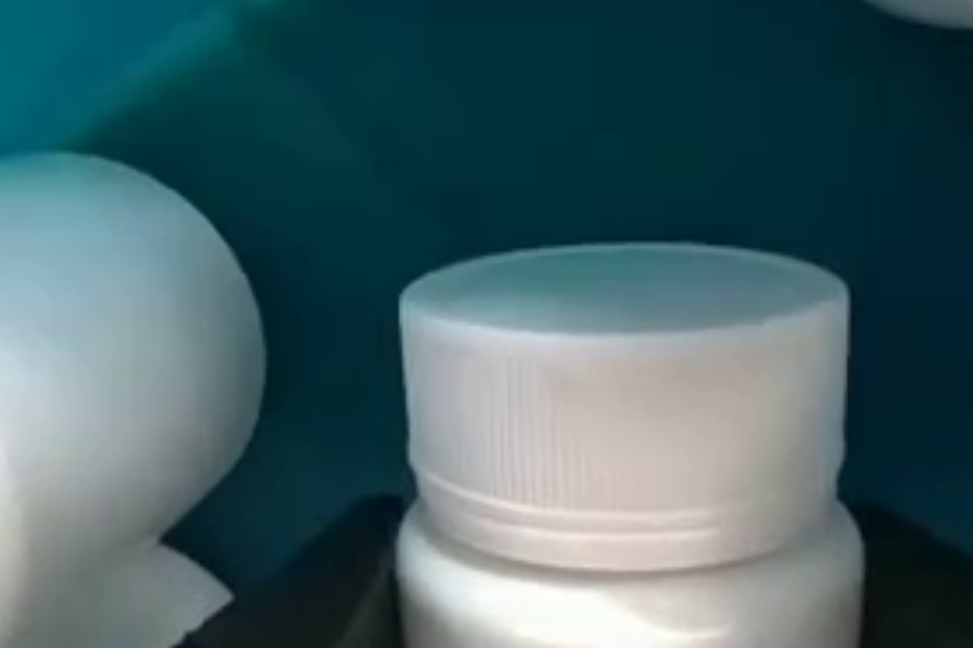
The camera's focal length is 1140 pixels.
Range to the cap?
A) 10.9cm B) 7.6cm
B)

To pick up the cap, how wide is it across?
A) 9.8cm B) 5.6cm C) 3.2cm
C)

